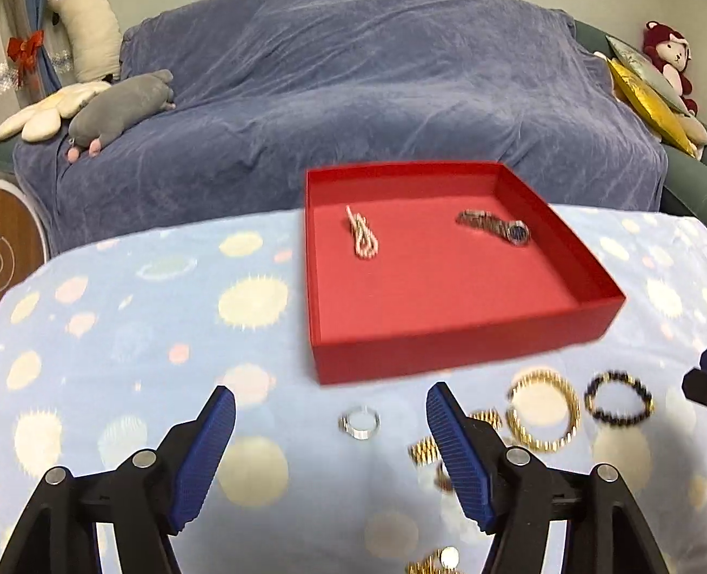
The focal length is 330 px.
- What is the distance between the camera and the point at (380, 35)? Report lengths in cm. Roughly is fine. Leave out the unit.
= 93
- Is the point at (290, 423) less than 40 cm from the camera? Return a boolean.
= True
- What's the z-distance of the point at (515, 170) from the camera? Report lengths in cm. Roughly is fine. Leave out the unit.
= 79
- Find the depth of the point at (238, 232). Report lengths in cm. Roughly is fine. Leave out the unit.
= 36
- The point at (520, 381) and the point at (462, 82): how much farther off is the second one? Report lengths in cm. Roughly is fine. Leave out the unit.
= 73
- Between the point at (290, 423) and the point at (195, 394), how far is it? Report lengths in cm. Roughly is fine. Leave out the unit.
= 7
